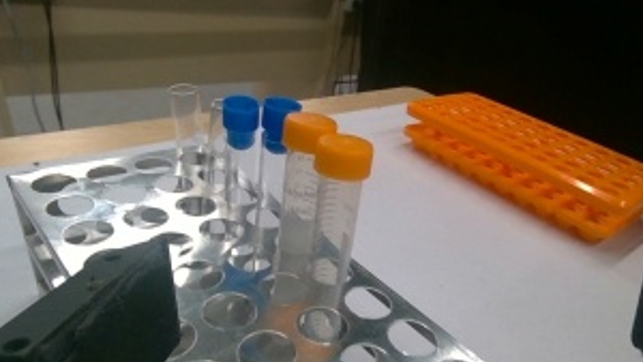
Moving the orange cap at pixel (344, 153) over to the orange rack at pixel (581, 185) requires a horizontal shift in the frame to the right.
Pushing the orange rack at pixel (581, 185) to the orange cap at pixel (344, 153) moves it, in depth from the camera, closer
